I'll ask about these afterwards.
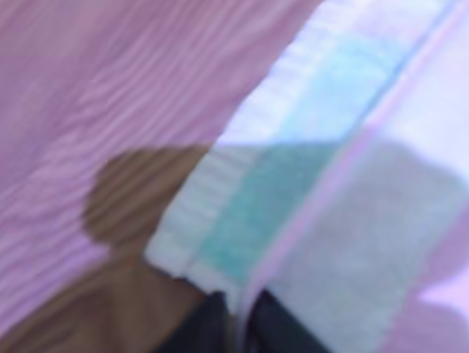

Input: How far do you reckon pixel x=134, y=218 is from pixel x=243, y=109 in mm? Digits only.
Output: 43
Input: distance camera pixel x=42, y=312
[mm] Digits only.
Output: 190
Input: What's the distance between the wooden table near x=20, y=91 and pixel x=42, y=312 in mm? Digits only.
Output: 70
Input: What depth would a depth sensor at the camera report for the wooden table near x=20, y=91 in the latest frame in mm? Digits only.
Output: 214
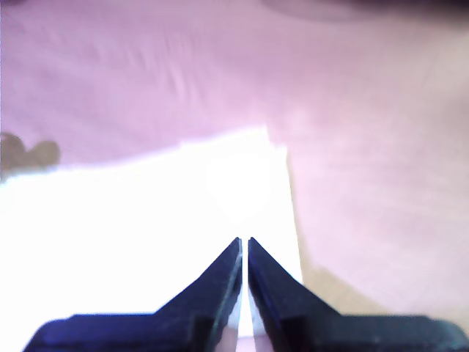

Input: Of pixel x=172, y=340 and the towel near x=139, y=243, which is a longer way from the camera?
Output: towel near x=139, y=243
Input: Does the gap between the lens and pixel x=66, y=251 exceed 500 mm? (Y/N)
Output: N
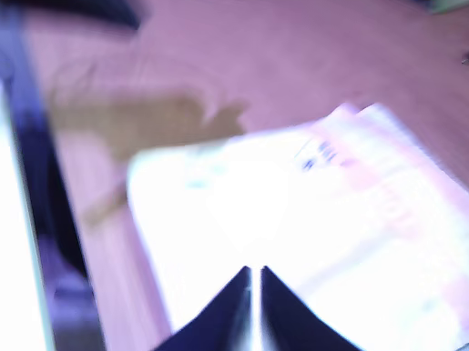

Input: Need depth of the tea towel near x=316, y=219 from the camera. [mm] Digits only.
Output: 320
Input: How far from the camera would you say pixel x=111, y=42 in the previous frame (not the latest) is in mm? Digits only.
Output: 376
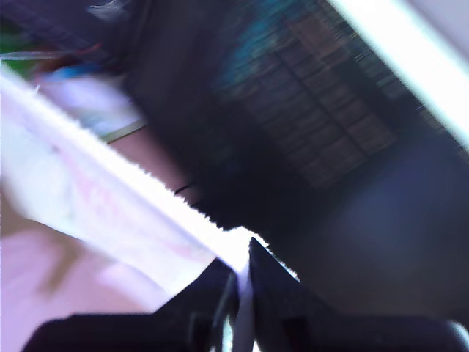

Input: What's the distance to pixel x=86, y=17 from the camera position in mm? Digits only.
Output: 408
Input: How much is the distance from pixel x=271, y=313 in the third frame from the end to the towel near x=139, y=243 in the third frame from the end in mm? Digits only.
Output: 167
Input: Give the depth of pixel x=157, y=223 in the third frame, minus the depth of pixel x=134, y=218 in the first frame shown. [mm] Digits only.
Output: 138
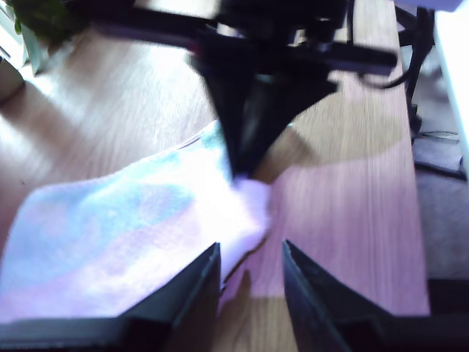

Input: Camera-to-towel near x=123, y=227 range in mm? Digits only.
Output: 260
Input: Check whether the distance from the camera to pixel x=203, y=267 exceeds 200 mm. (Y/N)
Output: N
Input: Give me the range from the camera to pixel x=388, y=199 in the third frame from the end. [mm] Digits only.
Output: 325
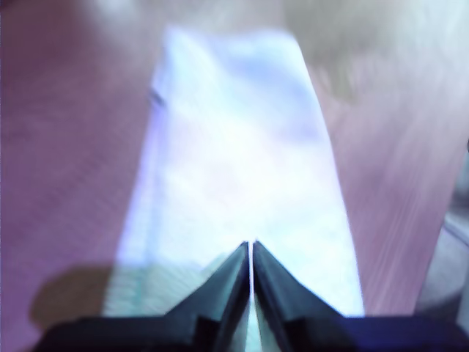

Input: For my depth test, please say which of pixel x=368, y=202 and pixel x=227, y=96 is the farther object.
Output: pixel x=227, y=96
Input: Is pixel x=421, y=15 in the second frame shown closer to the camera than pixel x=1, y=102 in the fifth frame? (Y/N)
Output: Y
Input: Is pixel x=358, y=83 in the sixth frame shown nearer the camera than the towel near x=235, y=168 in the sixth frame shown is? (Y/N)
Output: N
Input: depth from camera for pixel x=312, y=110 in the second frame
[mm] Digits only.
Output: 264
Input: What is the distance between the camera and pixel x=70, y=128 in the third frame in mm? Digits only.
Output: 434
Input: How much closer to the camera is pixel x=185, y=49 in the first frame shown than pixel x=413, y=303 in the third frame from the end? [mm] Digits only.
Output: 114
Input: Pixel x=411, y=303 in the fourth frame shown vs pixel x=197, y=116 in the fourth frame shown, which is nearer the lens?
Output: pixel x=411, y=303 in the fourth frame shown
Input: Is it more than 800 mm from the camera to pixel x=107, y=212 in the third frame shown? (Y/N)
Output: N
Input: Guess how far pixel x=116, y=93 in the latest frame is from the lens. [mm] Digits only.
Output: 264
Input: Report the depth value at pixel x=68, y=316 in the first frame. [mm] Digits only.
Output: 187
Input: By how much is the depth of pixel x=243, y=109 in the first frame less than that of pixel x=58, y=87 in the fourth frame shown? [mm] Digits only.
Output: 309
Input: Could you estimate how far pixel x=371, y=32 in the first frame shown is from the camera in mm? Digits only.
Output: 192
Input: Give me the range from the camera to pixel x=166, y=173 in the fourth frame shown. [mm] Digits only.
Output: 564
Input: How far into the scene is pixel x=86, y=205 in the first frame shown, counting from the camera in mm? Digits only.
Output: 197
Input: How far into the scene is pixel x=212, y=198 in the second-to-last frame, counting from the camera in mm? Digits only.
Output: 251
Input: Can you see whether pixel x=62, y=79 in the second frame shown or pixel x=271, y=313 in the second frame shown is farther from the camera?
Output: pixel x=62, y=79 in the second frame shown
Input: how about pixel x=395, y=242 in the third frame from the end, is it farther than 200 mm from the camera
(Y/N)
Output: Y
